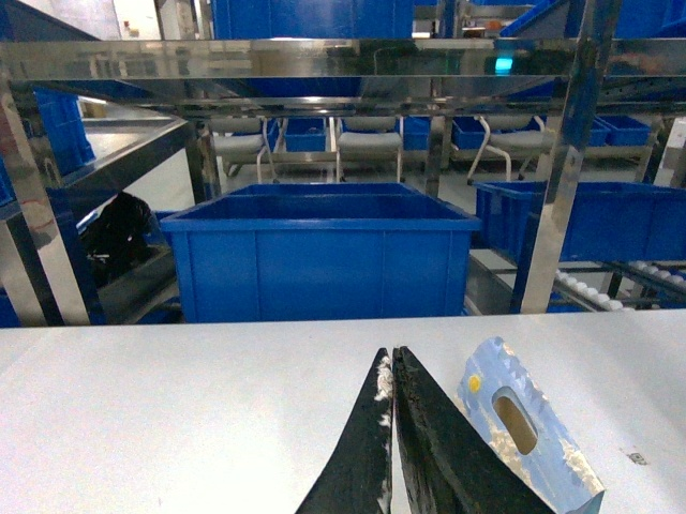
Q1. which one is more distant point (580, 102) or point (69, 194)
A1. Point (69, 194)

Q2. Given 10 in, is point (550, 162) nearer the camera than that?
A2. No

Q3. Point (114, 338) and point (353, 338): distance? No need to be exact.
A3. 13 in

Q4. What's the distance from my viewpoint to point (114, 338)? No need to be exact.
A4. 23 in

Q5. Checking: how far is point (59, 229) from my camera right now? No need to be exact.
A5. 21 in

Q6. Please report the distance between the lens and point (115, 212). No need to be exact.
A6. 43 in

Q7. What's the range from the camera to point (353, 338)? No need to be exact.
A7. 22 in

Q8. Using depth, how far is point (580, 102) from point (69, 194)? No need to be exact.
A8. 28 in

